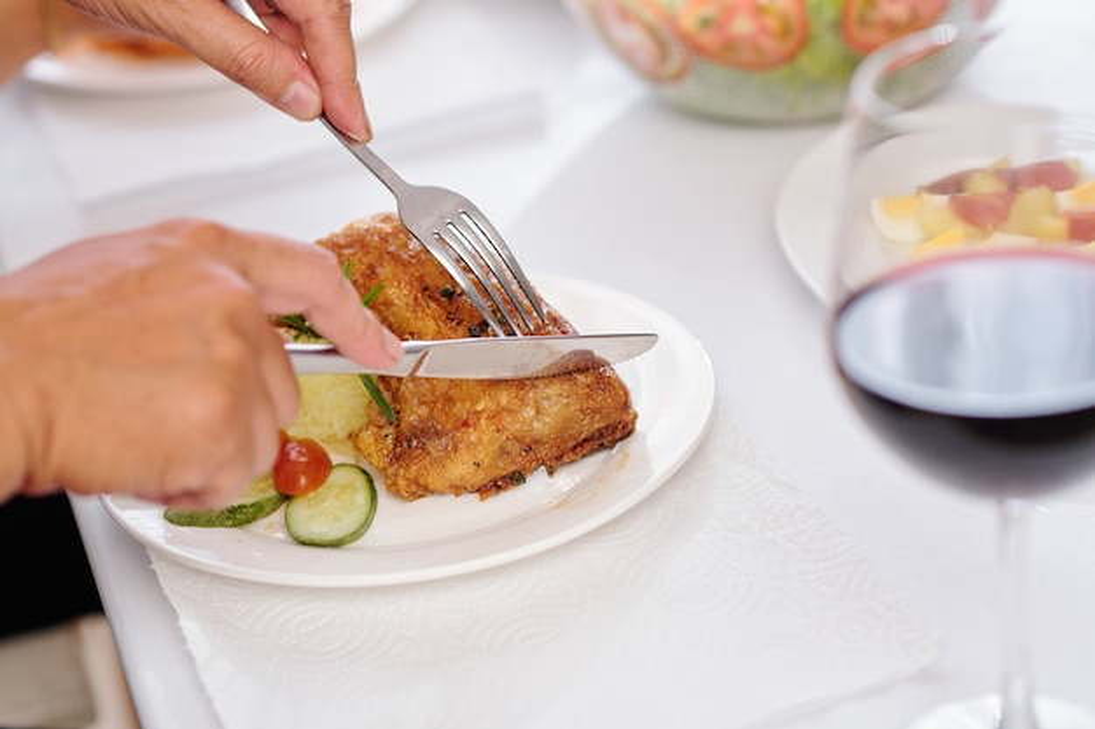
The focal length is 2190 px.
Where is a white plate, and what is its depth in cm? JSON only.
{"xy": [506, 513], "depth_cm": 91.6}
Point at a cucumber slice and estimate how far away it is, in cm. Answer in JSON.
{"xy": [237, 511], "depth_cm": 91.2}
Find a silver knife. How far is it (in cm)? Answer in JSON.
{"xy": [481, 355], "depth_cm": 90.3}
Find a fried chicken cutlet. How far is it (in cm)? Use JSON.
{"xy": [466, 409], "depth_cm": 93.6}
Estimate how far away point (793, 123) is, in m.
1.239
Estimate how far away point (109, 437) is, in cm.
76.9
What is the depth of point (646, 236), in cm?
114.3
